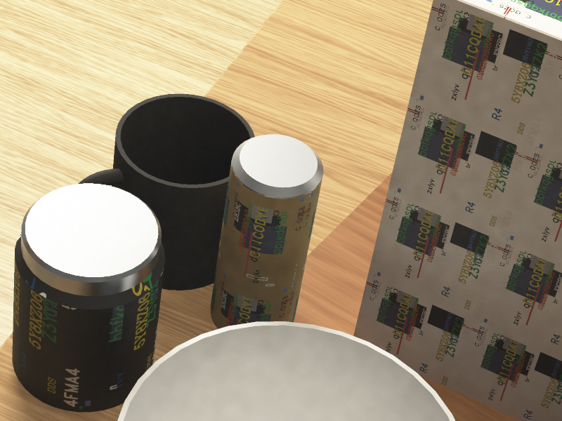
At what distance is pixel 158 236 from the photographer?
0.923m

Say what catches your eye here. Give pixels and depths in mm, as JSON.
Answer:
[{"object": "can", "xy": [265, 231], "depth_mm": 953}]

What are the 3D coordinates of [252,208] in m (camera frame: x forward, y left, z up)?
(0.945, 0.016, 0.001)

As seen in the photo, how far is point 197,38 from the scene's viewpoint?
2259mm

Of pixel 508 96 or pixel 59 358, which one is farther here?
pixel 59 358

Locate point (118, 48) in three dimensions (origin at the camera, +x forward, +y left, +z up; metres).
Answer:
(2.221, 0.217, 0.216)

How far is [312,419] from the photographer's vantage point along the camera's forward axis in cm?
96.0

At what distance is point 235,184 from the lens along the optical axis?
3.106 feet

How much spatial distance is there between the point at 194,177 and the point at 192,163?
0.040 feet

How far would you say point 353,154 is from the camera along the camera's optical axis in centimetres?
116.7

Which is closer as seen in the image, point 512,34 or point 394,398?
point 512,34

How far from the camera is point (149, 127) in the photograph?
1.058m

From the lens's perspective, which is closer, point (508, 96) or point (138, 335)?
point (508, 96)

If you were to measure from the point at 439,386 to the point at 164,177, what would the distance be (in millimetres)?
230

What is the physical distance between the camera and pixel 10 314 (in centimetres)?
186.0

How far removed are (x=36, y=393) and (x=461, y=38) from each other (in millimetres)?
324

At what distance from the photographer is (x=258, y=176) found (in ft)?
3.081

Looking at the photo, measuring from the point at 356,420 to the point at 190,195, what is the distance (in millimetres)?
167
